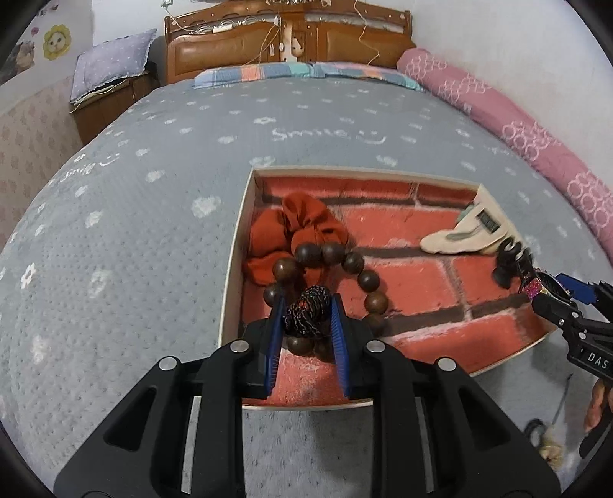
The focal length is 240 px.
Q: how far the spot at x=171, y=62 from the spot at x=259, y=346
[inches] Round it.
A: 70 in
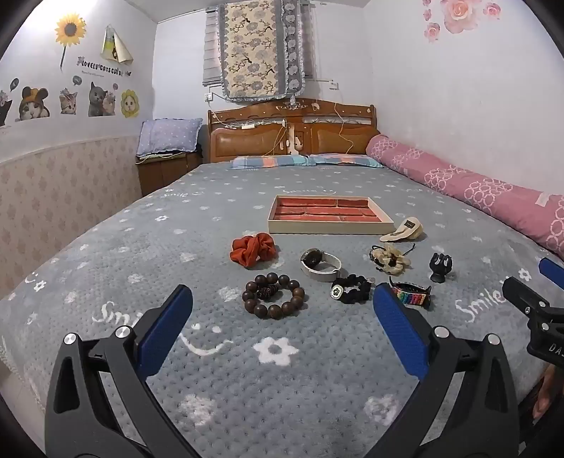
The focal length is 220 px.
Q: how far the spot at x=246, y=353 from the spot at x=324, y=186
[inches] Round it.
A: 36 in
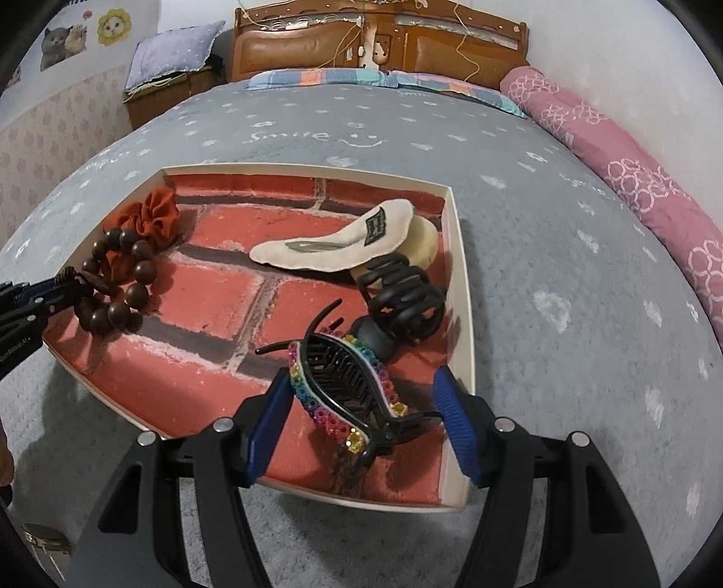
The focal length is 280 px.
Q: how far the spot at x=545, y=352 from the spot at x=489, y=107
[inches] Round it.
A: 46 in
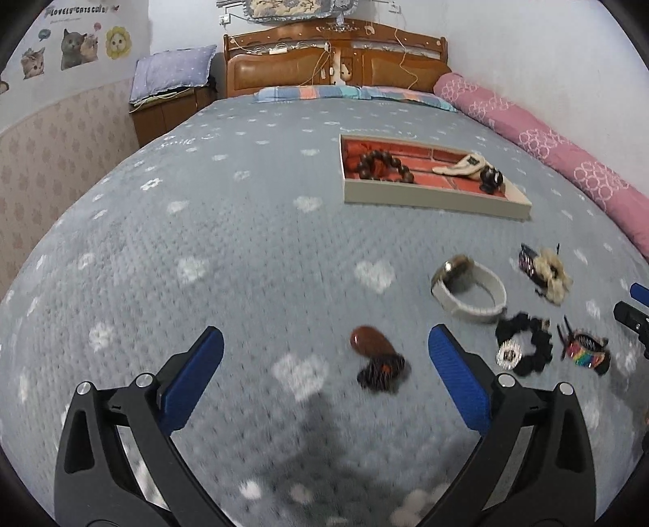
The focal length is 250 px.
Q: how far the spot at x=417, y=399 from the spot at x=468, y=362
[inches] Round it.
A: 4 in
